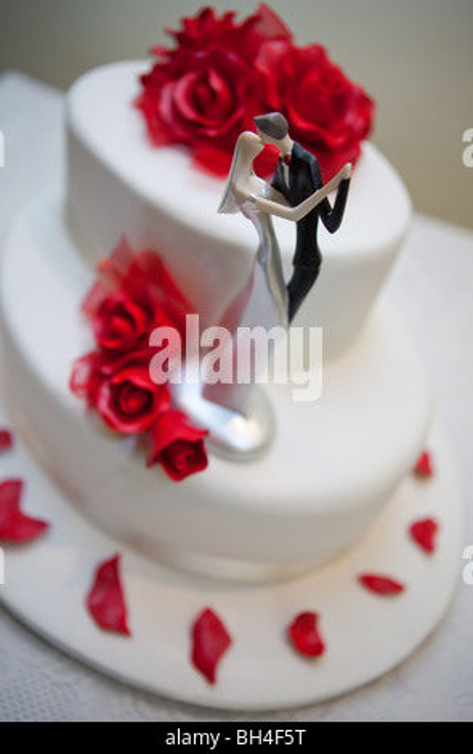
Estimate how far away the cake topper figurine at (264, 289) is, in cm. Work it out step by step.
Endpoints: (299, 144), (218, 445)
Physical size ≈ 12.6 cm
Size in the image = sqrt((299 - 218)^2 + (445 - 144)^2) = 312 px
Focal length ≈ 1010 px
Distance from the camera = focal length * physical size / size in the image = 1010 * 12.6 / 312 = 40.8 cm
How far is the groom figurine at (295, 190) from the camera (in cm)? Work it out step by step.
Endpoints: (255, 117), (290, 323)
Physical size ≈ 7.9 cm
Size in the image = sqrt((290 - 255)^2 + (323 - 117)^2) = 209 px
Distance from the camera = focal length * physical size / size in the image = 1010 * 7.9 / 209 = 38.2 cm
